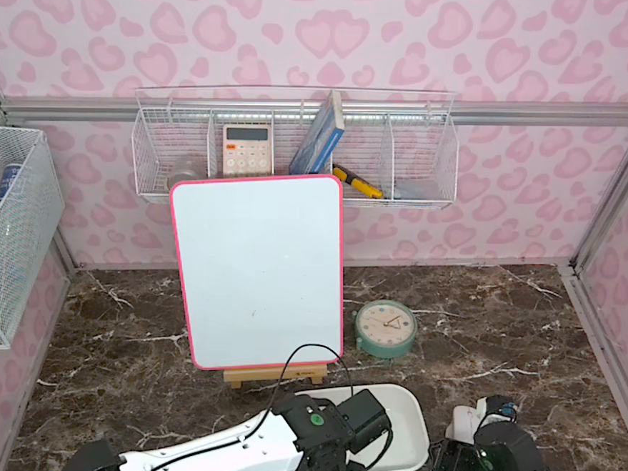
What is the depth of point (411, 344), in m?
1.062
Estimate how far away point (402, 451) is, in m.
0.944
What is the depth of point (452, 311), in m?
1.149
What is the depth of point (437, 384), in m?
1.028
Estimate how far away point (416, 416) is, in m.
0.916
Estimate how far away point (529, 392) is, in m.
1.018
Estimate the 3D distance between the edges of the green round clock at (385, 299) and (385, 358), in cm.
12.5
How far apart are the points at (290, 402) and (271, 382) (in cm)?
44.3
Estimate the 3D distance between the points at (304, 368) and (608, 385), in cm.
58.8
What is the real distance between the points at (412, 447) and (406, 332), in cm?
24.1
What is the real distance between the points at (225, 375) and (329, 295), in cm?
24.1
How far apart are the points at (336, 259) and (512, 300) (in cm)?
47.9
